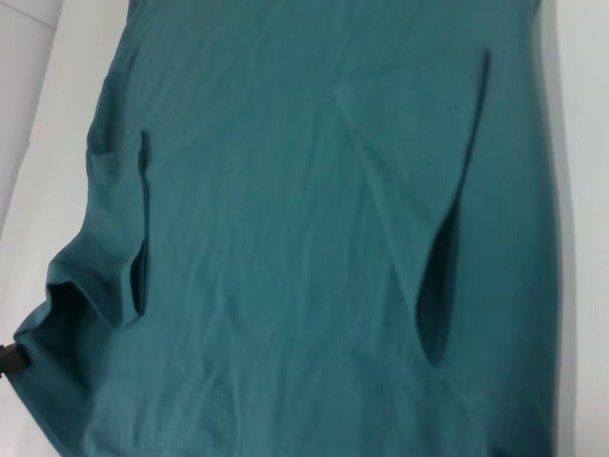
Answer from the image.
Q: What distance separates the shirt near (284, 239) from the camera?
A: The shirt near (284, 239) sits about 33 cm away.
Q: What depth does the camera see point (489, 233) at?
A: The depth is 23 cm.
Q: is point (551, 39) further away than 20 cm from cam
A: yep
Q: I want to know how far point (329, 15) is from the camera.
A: Approximately 36 cm.
